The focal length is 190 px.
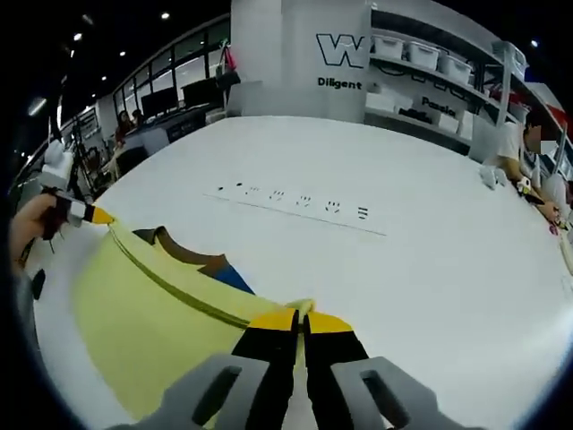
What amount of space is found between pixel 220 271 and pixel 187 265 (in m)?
0.043

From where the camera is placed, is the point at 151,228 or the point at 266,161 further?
the point at 266,161

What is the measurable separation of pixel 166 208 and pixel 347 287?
0.301 metres

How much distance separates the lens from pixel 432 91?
1385 millimetres

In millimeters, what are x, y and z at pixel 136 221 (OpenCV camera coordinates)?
(-284, -5, 246)

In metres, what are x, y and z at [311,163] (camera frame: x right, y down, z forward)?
(0.028, -0.122, 0.363)

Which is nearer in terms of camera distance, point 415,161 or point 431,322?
point 431,322

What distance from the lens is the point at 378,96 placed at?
1303mm

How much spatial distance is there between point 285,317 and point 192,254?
15.2 cm

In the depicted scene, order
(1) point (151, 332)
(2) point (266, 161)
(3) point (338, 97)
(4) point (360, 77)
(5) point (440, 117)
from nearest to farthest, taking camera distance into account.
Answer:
(1) point (151, 332), (2) point (266, 161), (5) point (440, 117), (4) point (360, 77), (3) point (338, 97)

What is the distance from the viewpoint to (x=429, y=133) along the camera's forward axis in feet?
5.368

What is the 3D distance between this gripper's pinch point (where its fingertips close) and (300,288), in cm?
4.5

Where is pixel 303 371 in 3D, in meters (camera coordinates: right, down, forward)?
(0.005, 0.112, 0.112)

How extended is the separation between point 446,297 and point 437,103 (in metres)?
2.550

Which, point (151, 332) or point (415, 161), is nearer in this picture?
point (151, 332)

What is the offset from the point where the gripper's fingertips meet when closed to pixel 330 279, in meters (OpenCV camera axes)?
(0.022, -0.002, 0.050)

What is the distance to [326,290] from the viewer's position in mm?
169

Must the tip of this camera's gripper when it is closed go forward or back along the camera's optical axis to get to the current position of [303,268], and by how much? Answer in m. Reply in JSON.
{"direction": "forward", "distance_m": 0.060}

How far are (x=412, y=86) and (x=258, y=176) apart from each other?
2387mm

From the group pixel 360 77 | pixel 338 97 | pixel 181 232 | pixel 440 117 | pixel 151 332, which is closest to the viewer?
pixel 151 332

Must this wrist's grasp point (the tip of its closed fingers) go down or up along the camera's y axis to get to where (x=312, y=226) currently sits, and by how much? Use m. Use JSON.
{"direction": "up", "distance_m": 0.054}

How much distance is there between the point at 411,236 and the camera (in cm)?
21.6

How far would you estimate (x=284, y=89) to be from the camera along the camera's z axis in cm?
75.2

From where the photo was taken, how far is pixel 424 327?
0.426ft

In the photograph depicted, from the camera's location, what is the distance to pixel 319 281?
17.6 cm

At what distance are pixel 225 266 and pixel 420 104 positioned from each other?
8.402 feet

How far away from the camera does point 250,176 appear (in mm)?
327
